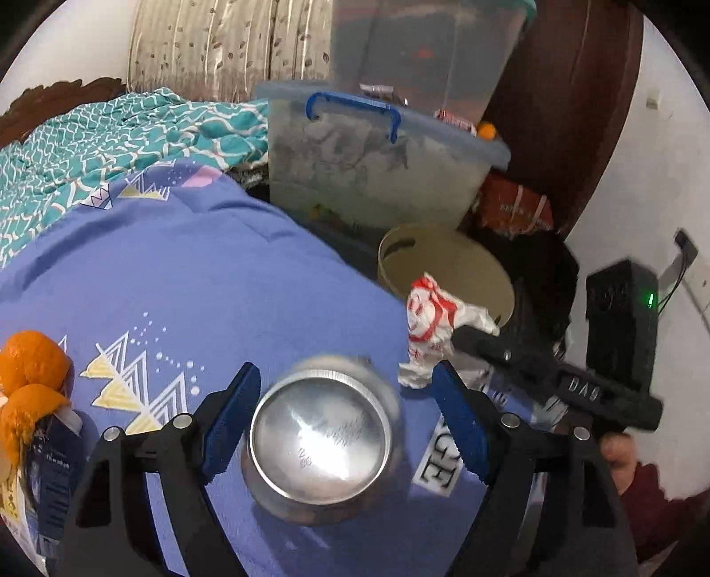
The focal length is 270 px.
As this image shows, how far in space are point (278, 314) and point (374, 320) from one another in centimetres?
9.0

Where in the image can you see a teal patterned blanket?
(111, 137)

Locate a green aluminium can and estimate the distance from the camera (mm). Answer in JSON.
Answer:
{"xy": [321, 436], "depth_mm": 104}

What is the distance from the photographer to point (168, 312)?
0.731 ft

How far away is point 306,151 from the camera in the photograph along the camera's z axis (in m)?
0.436

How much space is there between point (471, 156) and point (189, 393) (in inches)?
17.32

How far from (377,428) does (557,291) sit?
2.984 feet

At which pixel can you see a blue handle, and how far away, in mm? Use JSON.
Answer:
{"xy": [355, 102], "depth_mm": 313}

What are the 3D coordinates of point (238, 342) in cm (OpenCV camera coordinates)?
(-9.4, 3.7, 21.7)

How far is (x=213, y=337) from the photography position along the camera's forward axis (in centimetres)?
21.6

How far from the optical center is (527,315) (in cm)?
63.7

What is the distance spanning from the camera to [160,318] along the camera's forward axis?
21.6cm

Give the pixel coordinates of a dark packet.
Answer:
(48, 469)

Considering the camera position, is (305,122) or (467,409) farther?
(305,122)

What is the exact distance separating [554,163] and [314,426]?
1.280 metres

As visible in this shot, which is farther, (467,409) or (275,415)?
(275,415)

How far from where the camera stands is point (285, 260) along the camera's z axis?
0.967 ft

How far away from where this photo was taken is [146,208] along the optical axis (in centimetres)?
32.2

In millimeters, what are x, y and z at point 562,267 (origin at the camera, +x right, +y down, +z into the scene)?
(729, -105, 712)

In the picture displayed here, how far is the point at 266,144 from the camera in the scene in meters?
0.572

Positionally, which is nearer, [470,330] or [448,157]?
[470,330]
